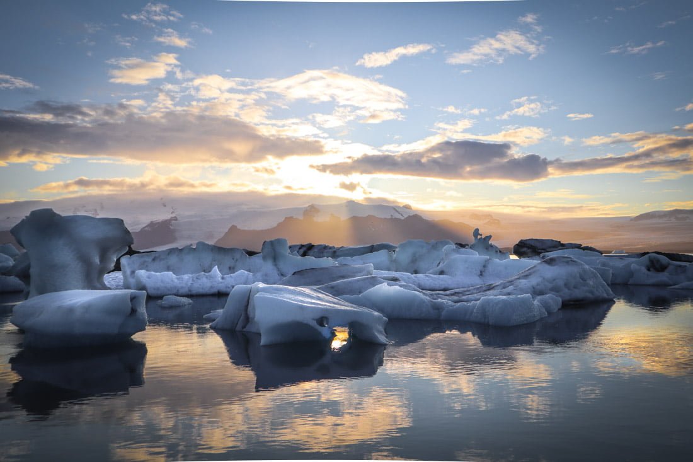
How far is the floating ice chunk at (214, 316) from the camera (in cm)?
975.8
